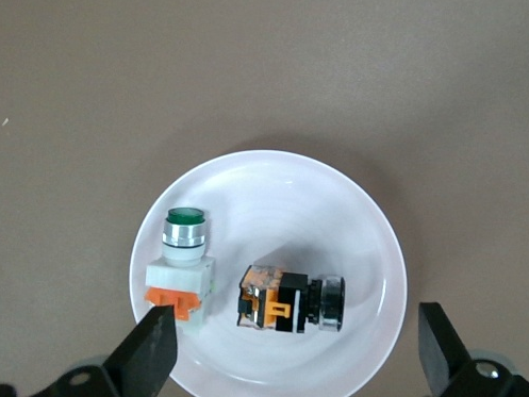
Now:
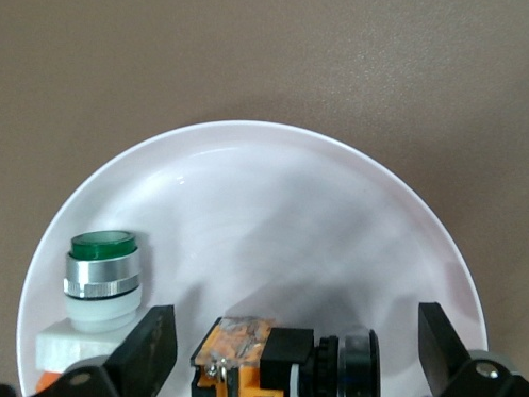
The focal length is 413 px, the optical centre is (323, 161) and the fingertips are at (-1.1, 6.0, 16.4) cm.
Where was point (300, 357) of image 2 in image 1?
[301, 287]
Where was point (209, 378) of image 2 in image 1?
[248, 295]
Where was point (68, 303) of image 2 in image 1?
[165, 248]
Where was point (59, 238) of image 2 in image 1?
[159, 209]
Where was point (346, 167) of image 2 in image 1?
[333, 181]
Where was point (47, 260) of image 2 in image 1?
[152, 221]
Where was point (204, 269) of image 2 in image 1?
[243, 235]
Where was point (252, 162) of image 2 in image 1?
[276, 173]
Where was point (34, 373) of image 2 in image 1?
[144, 287]
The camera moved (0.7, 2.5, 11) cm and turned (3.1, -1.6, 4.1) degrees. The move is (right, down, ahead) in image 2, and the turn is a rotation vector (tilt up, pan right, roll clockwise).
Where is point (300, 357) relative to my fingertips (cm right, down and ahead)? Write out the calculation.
Match in image 1: (301, 287)
Lens distortion: small
With the camera's turn undone = (301, 287) rotated by (-3.1, 1.6, -4.1) degrees = (322, 313)
Disparity in y = 313 - 357 = -44 px
Pixels from centre = 313 - 161 = 152 px
Depth = (focal length · move down - pixels from centre · move ahead) / disparity = (413 · 2.5 - 152 · 11) / (-44) = (1032.5 - 1672) / (-44) = -639.5 / (-44) = 14.5 cm
Right of the camera = (x - centre x) · depth / focal length = (300 - 323) · 14.5 / 413 = -0.8 cm
Down from the camera = (y - centre y) · depth / focal length = (357 - 161) · 14.5 / 413 = 6.9 cm
From the fingertips = (right, down, depth) - fingertips = (-0.8, 6.9, 14.5) - (-1.1, 6.0, 16.4) = (0.3, 0.9, -1.9) cm
Between the fingers? yes
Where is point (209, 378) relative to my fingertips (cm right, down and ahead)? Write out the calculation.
Match in image 1: (248, 295)
Lens distortion: small
With the camera's turn undone = (248, 295) rotated by (-3.1, 1.6, -4.1) degrees = (269, 324)
Disparity in x = 269 - 209 = 60 px
Pixels from centre = 269 - 323 = -54 px
Depth = (focal length · move right - pixels from centre · move ahead) / disparity = (413 · 0.7 - (-54) · 11) / 60 = (289.1 - (-594)) / 60 = 883.1 / 60 = 14.7 cm
Right of the camera = (x - centre x) · depth / focal length = (209 - 323) · 14.7 / 413 = -4.1 cm
Down from the camera = (y - centre y) · depth / focal length = (378 - 161) · 14.7 / 413 = 7.7 cm
From the fingertips = (right, down, depth) - fingertips = (-4.1, 7.7, 14.7) - (-1.1, 6.0, 16.4) = (-3.0, 1.7, -1.7) cm
Between the fingers? maybe
